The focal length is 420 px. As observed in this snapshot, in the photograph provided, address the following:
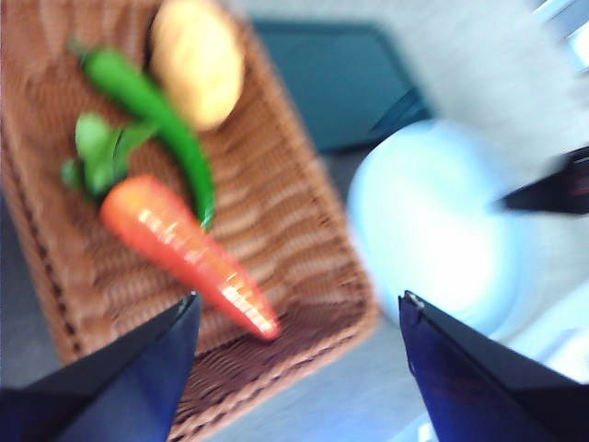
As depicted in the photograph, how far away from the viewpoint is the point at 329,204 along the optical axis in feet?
1.010

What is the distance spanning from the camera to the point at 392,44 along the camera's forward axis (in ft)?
1.757

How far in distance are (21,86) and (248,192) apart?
169 millimetres

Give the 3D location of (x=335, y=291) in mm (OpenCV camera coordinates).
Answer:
(25, 52, 313)

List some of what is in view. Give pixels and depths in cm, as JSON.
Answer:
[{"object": "wicker basket", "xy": [304, 239], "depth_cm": 32.1}, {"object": "carrot", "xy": [185, 253], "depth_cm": 26.1}, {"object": "green pepper", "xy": [152, 114], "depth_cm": 29.4}, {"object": "dark tray", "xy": [336, 87], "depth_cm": 45.0}]

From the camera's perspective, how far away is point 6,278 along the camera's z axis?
0.250m

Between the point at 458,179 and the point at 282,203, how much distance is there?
0.241 metres

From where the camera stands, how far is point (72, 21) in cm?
28.6

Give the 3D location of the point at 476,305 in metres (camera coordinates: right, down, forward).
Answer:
(0.178, 0.085, 0.427)

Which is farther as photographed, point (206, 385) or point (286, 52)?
point (286, 52)

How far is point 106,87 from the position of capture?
0.290 m

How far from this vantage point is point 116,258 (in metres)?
0.271

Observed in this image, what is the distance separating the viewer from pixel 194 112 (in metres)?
0.306

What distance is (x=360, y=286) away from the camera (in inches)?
11.91

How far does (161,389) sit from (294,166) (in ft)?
0.807

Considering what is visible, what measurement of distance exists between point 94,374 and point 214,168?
0.278 meters

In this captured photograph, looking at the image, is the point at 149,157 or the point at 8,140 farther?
the point at 149,157
